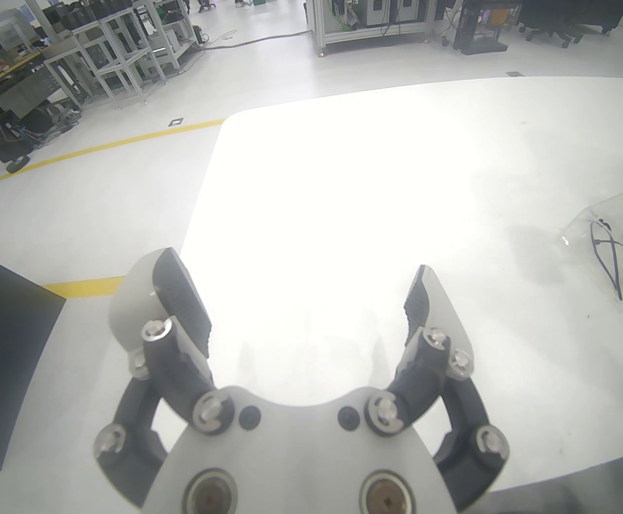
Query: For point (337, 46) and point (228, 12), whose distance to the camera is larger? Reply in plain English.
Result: Between point (228, 12) and point (337, 46), the one that lies farther from the camera is point (228, 12).
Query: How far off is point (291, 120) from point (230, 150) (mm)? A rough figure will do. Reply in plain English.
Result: The estimated distance from point (291, 120) to point (230, 150) is 129 millimeters.
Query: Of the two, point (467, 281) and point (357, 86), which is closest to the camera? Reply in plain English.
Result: Checking point (467, 281) against point (357, 86), the one with less depth is point (467, 281).
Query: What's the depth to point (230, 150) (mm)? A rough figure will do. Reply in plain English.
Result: Point (230, 150) has a depth from the camera of 393 millimeters.
